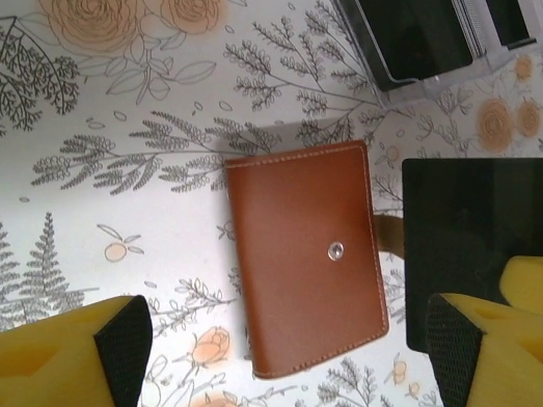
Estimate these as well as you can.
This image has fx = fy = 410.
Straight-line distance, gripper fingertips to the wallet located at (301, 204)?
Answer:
The fingertips are 10.0 centimeters from the wallet located at (301, 204).
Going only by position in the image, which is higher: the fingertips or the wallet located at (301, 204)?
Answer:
The wallet located at (301, 204) is higher in the image.
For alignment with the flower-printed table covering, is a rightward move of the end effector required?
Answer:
No
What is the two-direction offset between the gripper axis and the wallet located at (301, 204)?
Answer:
To center the wallet located at (301, 204) on the tool axis, the gripper moves 0.8 centimeters right and 2.8 centimeters down.
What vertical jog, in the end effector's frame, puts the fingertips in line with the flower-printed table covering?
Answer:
4.0 centimeters up relative to the gripper axis.
